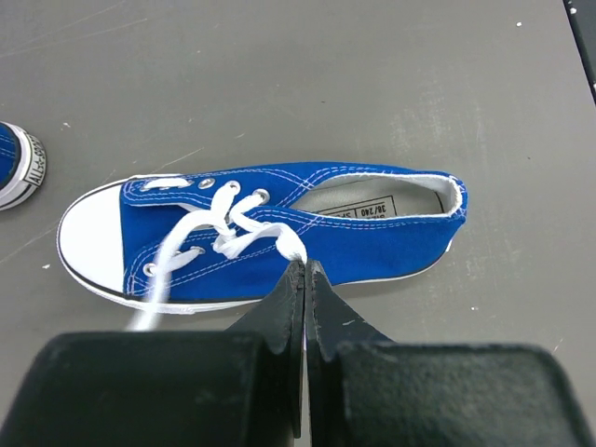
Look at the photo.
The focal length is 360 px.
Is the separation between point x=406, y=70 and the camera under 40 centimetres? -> Yes
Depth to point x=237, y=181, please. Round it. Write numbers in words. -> Nineteen centimetres
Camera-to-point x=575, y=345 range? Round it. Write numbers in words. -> Twenty-two centimetres
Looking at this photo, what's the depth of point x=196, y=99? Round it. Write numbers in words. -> Twenty-seven centimetres
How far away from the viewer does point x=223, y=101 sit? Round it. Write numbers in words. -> Twenty-seven centimetres
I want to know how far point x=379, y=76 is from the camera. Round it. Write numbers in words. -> Twenty-five centimetres
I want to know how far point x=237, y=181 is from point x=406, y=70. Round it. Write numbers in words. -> Fifteen centimetres
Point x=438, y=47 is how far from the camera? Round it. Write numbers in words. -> Twenty-five centimetres
